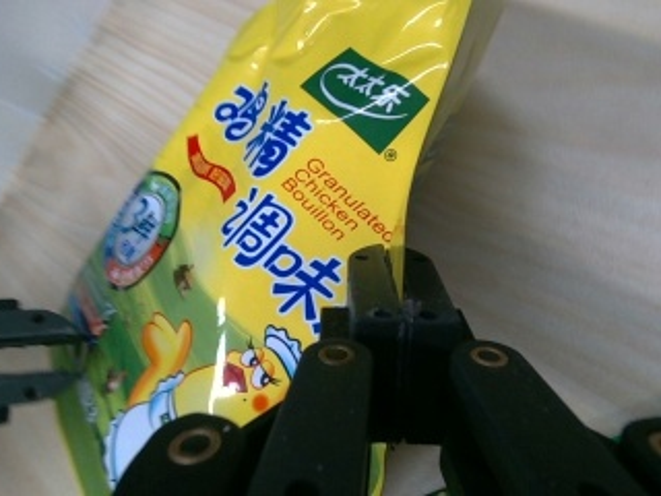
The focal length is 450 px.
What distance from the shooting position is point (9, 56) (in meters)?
0.212

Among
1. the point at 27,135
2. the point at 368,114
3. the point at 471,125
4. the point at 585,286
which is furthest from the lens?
the point at 27,135

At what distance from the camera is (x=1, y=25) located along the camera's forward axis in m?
0.204

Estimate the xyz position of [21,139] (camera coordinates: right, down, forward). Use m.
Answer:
(-0.160, -0.056, 0.235)

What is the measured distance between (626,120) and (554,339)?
0.066 meters

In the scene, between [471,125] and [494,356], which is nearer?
[494,356]

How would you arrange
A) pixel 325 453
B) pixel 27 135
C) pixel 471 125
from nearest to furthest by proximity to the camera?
pixel 325 453 < pixel 471 125 < pixel 27 135

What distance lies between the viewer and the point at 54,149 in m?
0.238

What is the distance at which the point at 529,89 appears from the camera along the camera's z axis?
5.51 inches

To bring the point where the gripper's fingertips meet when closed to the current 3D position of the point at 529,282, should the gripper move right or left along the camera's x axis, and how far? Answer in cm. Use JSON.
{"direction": "right", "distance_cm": 4.5}

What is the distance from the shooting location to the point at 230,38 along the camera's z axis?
202mm

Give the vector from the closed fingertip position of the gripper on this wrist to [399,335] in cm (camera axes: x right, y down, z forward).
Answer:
(0.0, 0.8, -3.7)

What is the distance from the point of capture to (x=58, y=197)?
0.226 metres

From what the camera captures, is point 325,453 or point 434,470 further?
point 434,470

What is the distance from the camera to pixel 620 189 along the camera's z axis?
0.401ft

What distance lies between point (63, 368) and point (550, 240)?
17.5 cm

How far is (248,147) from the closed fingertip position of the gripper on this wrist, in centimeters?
4.6

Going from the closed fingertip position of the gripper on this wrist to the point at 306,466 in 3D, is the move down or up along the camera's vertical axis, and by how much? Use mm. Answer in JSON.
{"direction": "down", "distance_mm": 17}

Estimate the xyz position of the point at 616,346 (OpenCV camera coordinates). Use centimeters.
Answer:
(7.4, 2.5, 11.4)

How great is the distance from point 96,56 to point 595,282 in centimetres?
25.8

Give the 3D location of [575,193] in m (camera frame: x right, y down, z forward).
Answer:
(0.070, -0.016, 0.127)

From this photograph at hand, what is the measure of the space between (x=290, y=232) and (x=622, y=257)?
0.090 metres

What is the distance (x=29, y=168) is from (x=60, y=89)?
4.5 cm

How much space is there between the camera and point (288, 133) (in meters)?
0.106

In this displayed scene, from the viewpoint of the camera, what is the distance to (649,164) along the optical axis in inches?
4.75

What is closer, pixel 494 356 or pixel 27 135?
pixel 494 356

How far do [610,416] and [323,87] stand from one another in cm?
10.8
